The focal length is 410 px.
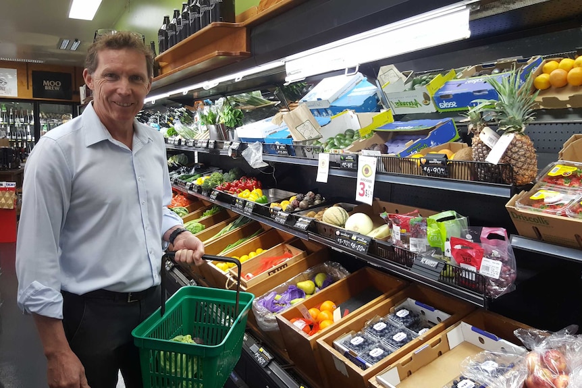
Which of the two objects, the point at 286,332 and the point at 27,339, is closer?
the point at 286,332

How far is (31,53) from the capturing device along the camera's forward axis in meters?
9.95

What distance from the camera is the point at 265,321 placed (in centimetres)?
219

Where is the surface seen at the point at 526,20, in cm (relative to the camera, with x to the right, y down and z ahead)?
(98, -72, 168)

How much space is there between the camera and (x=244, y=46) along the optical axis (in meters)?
2.43

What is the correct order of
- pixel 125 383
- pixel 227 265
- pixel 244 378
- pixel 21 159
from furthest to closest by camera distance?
pixel 21 159
pixel 227 265
pixel 244 378
pixel 125 383

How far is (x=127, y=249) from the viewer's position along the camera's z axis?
167 cm

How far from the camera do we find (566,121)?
160 cm

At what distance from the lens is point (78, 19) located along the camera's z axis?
7.34 meters

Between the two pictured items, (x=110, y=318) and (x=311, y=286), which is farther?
(x=311, y=286)

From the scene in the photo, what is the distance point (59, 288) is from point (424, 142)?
1593 mm

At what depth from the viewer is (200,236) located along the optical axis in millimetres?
3535

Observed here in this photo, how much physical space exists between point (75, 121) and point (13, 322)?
11.7 feet

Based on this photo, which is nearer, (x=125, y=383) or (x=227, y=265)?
(x=125, y=383)

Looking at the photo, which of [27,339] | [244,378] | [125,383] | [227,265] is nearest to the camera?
[125,383]

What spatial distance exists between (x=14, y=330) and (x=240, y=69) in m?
3.44

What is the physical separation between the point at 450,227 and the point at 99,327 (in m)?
1.47

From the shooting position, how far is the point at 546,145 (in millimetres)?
1739

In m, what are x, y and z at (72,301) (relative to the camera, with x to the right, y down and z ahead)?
(-0.87, 0.43, 1.62)

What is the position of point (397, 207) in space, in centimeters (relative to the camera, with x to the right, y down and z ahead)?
(60, 8, 230)

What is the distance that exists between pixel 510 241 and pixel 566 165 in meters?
0.32

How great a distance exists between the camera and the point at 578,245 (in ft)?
3.83

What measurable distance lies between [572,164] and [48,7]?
25.5 ft
